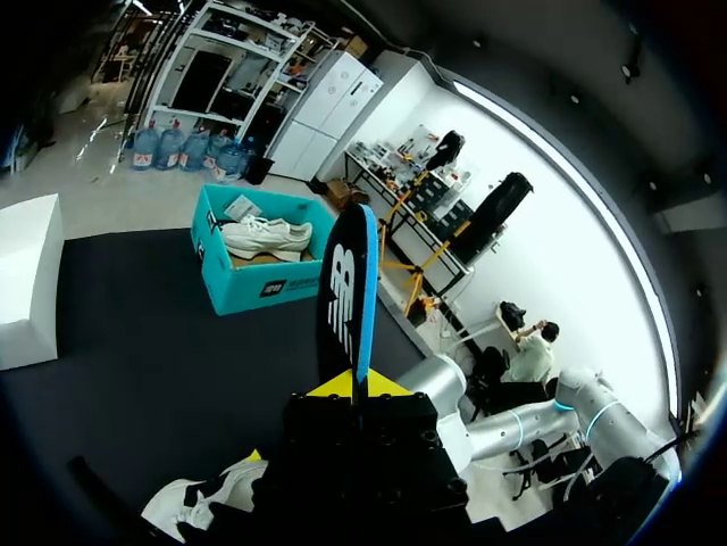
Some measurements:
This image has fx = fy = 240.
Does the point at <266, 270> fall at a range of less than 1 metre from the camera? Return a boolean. True
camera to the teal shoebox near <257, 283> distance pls About 0.46 metres
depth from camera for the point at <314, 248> About 0.80 metres
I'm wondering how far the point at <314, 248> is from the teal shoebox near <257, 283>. About 0.36 metres
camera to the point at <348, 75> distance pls About 2.09 metres
